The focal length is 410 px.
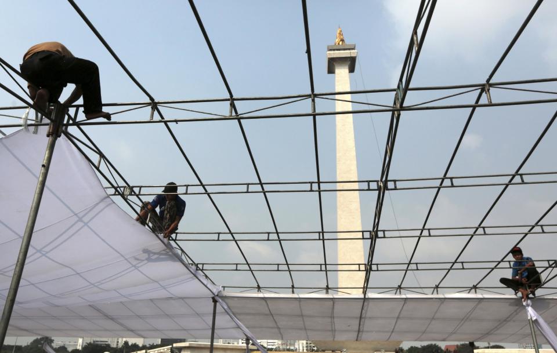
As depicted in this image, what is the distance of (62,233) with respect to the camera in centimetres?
756

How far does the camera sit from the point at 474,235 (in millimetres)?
11047

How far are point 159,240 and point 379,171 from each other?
5.78 meters

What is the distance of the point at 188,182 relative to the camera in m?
9.73

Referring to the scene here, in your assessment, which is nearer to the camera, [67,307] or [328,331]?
[67,307]

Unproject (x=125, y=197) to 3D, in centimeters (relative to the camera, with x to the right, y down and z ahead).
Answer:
(-347, 47, 923)

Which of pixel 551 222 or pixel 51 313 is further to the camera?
pixel 51 313

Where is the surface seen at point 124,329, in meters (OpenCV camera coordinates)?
(-5.58, 5.55, 14.82)

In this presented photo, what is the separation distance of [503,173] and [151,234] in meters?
7.76

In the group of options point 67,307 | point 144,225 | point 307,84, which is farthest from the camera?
point 67,307

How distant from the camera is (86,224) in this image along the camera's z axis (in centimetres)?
759

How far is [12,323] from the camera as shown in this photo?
45.9 feet

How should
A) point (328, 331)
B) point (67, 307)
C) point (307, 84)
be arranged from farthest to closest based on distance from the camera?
1. point (328, 331)
2. point (67, 307)
3. point (307, 84)

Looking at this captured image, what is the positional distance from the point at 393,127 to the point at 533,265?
7241mm

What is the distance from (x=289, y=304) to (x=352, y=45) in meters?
21.5

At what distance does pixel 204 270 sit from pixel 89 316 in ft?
13.2

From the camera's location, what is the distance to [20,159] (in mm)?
6230

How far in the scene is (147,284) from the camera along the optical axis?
10.3 metres

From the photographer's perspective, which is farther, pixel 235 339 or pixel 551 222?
pixel 235 339

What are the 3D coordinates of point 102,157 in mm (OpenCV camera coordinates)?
(-3427, -374, 7984)

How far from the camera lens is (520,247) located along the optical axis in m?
11.2

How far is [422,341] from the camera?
48.6ft

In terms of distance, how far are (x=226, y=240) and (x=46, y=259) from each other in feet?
16.8
